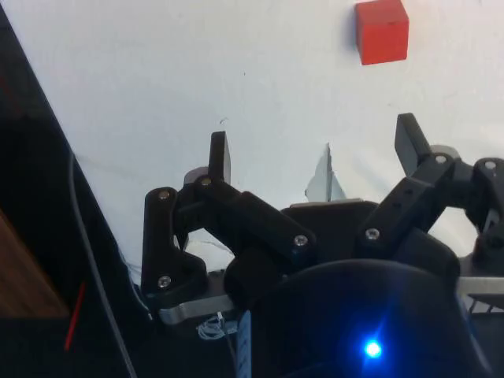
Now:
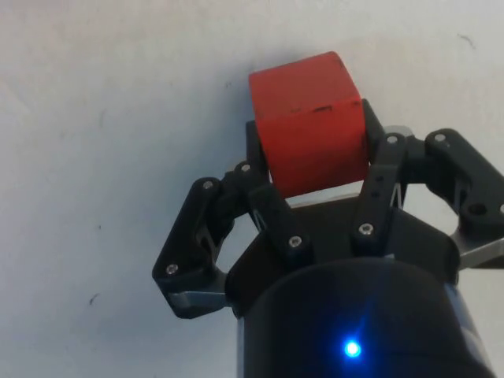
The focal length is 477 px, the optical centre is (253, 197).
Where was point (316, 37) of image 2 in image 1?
out of view
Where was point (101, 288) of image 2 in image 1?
[230, 113]
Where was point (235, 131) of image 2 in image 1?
[340, 27]
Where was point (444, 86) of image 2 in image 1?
[461, 20]
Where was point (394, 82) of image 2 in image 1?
[435, 13]
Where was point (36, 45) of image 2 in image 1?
out of view
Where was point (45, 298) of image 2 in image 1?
[196, 114]
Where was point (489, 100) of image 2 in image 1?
[484, 33]
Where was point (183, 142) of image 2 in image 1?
[309, 28]
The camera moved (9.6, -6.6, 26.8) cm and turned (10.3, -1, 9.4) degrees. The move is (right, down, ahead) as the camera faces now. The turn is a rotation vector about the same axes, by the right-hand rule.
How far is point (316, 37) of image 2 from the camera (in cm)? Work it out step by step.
Match in image 1: out of view, so can't triangulate
Estimated depth ≈ 27.9 cm
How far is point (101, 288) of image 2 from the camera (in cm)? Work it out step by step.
Match in image 1: (230, 113)
Lens distortion: small
Corrected for the turn = (230, 113) rotated by (-10.3, 1, -9.4) degrees = (232, 203)
Parallax in x = 232 - 101 = 131 px
Pixels from centre = 232 - 253 = -21 px
Depth = (focal length * move right - pixels from centre * move ahead) / parallax = (477 * 9.6 - (-21) * 26.8) / 131 = (4579.2 - (-562.8)) / 131 = 5142 / 131 = 39.3 cm
